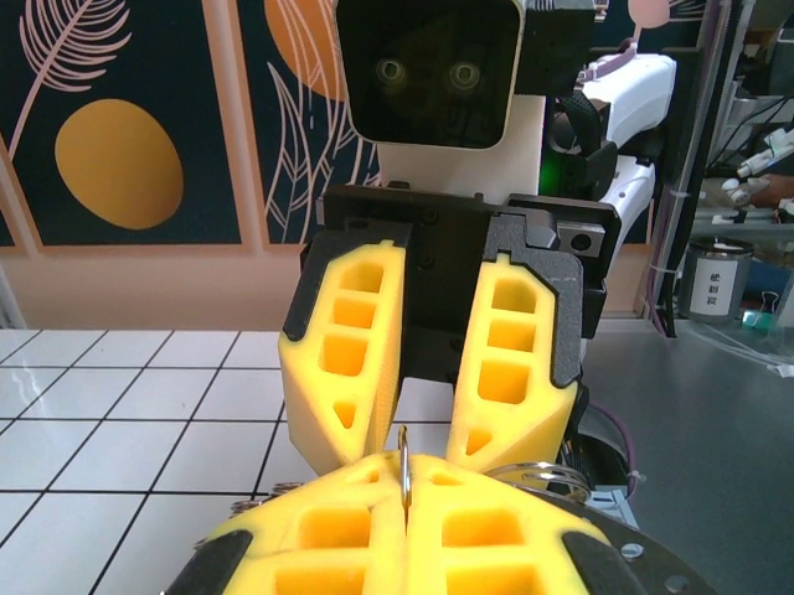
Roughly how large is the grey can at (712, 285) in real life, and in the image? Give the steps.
Physical span ≈ 11.9 cm
Endpoints: (705, 321), (723, 238)
Span in the image = √((723 − 705)² + (321 − 238)²) = 85 px
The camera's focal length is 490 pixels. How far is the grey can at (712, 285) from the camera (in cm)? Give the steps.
Distance from the camera = focal length × physical span ÷ span in the image = 490 × 11.9 ÷ 85 = 68.6 cm
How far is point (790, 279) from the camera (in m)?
0.65
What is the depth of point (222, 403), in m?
0.57
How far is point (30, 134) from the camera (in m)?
0.67
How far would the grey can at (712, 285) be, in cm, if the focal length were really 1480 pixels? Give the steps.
Distance from the camera = focal length × physical span ÷ span in the image = 1480 × 11.9 ÷ 85 = 207.2 cm
